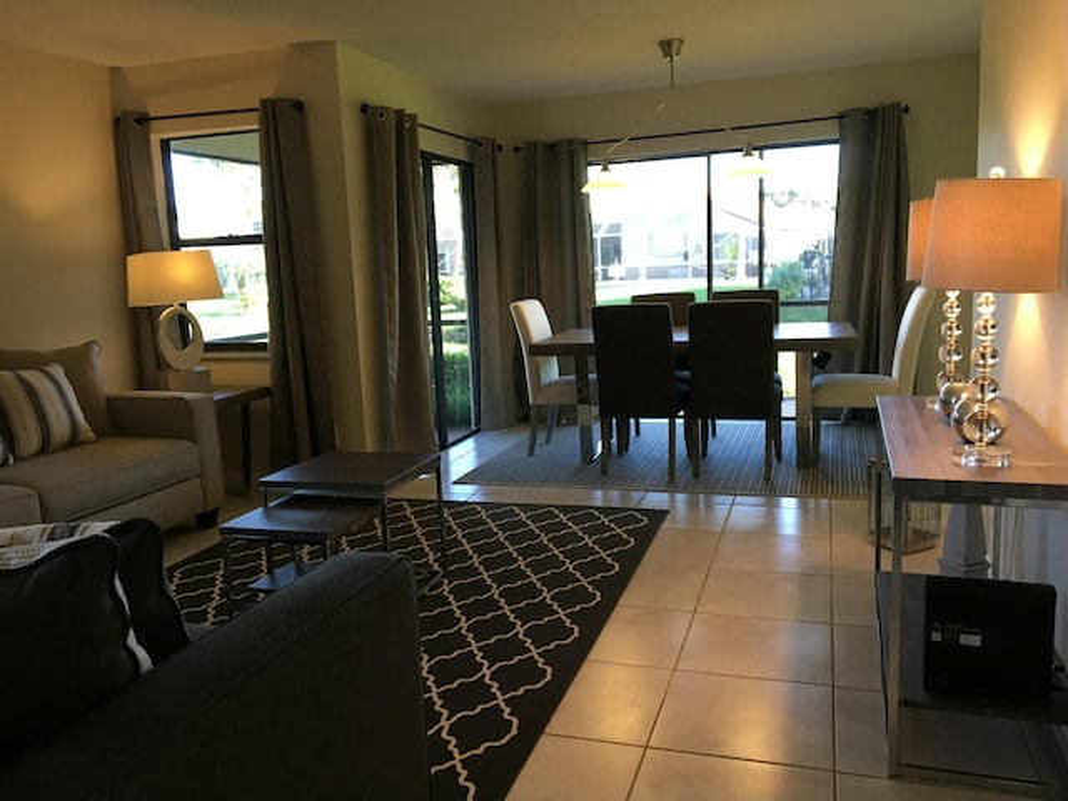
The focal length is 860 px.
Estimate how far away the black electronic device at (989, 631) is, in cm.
200.8
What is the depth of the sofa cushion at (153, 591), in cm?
131.8
